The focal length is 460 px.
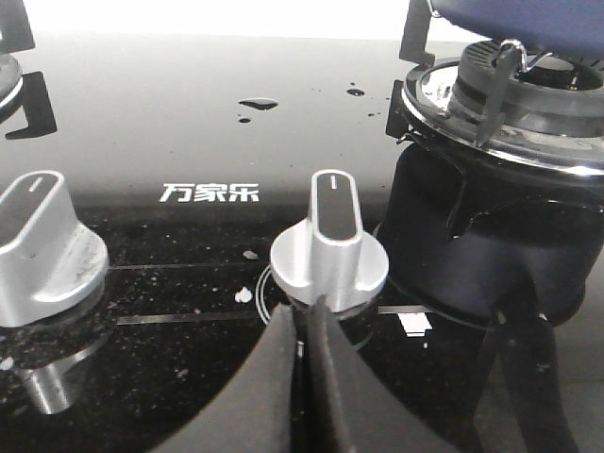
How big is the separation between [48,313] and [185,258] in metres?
0.053

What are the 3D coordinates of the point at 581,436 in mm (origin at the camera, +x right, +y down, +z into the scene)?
(81, 66, 135)

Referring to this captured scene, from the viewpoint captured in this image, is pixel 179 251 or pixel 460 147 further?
pixel 460 147

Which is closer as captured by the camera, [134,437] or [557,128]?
[134,437]

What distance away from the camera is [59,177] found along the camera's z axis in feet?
0.528

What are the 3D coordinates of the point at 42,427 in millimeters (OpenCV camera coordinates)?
(-72, 61, 130)

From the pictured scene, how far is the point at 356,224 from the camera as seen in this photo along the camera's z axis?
14.5 centimetres

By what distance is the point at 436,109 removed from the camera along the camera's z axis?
0.298 metres

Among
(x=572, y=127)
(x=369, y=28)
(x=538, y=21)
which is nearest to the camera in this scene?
(x=538, y=21)

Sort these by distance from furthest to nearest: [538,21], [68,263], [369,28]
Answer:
[369,28]
[538,21]
[68,263]

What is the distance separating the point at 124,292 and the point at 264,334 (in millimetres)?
97

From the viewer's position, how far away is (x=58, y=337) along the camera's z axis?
155 millimetres

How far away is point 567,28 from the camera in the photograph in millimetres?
228

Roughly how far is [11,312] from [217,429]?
10.9 cm

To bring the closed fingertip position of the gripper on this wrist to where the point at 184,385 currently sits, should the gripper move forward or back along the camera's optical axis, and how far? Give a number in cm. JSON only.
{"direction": "forward", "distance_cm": 2.6}

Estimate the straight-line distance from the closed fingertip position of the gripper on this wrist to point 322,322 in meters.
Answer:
0.018

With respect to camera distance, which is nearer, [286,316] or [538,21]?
[286,316]

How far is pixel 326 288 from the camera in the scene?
14.5 centimetres

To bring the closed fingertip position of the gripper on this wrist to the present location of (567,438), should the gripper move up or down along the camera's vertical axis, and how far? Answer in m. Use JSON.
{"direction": "down", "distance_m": 0.033}

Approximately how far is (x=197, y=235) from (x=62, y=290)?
0.059 metres

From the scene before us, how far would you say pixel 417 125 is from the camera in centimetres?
29.7

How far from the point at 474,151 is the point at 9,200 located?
0.224 m

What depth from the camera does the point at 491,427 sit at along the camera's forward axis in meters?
0.136

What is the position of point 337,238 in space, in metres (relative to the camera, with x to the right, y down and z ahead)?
(0.010, 0.009, 0.139)

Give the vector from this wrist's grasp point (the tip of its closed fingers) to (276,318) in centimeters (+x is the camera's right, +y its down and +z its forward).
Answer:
(-0.5, -0.8, -1.3)

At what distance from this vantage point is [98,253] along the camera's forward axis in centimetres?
16.6

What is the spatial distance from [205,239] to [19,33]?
0.264 m
